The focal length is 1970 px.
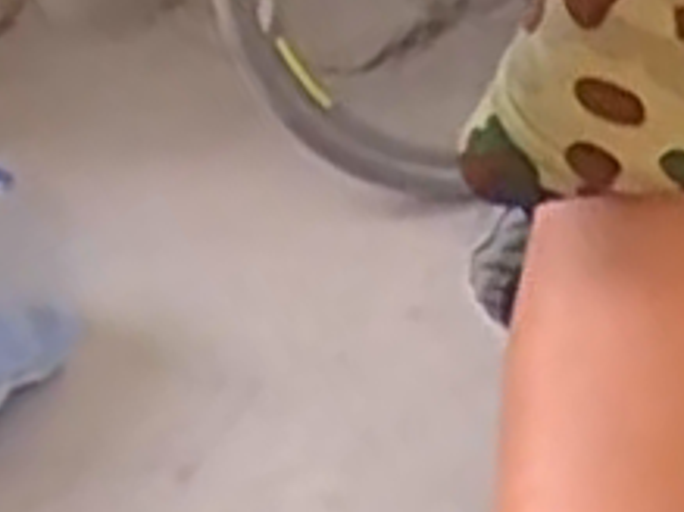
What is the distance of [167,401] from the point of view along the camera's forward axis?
1889mm

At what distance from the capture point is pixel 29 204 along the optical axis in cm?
199.3

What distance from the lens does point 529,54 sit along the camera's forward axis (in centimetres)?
39.3

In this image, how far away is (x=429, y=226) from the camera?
2.03 metres

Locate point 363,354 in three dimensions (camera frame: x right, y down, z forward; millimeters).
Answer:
(22, 96, 1926)

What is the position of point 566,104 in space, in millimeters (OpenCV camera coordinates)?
(45, -30, 388)

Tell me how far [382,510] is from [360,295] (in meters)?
0.32

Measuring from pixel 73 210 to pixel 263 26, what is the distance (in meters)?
0.27

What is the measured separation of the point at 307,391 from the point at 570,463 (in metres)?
1.54

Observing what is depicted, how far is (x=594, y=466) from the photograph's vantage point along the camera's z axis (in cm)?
36.2

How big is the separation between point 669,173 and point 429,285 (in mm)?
1597

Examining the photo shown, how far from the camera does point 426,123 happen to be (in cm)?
212.0

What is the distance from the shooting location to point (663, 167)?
390 mm

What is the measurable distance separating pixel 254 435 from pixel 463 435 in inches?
7.73

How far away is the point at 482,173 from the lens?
0.41 metres

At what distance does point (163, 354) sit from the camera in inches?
75.88

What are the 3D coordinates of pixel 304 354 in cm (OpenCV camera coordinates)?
(-3.6, 9.7, 195.0)

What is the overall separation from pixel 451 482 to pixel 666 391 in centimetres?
138.3
